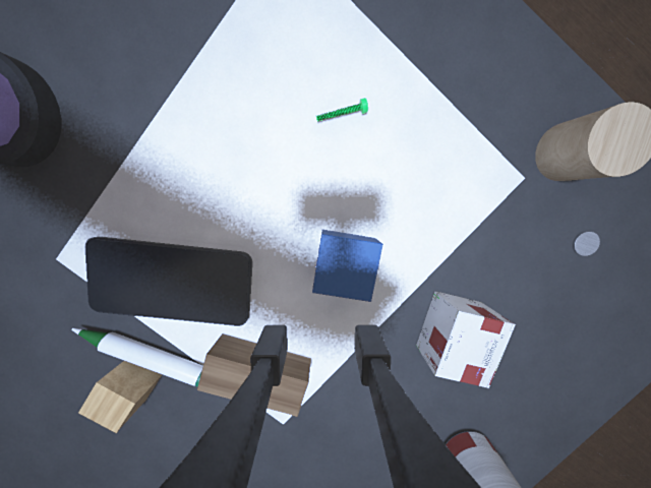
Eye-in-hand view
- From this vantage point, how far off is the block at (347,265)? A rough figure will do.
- 201 mm
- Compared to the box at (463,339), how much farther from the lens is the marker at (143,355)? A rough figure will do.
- 36 mm
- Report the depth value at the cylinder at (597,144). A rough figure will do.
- 175 mm
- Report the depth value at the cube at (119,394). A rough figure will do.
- 219 mm
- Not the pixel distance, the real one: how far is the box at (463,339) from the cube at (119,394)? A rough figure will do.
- 301 mm
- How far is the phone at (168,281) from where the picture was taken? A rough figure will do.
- 230 mm
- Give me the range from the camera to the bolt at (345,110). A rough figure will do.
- 204 mm
